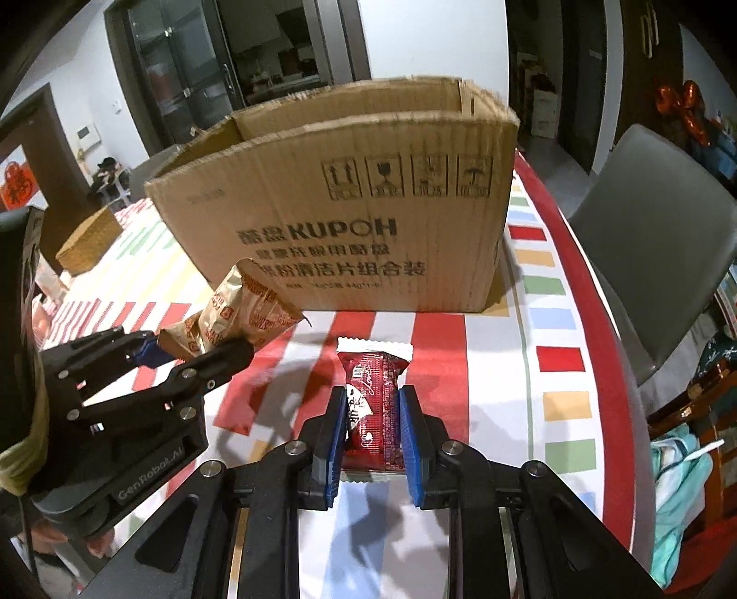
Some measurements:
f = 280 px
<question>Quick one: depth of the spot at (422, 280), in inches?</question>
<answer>7.3 inches</answer>
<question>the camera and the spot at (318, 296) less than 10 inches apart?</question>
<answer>Yep</answer>
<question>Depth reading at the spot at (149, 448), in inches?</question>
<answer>2.6 inches</answer>
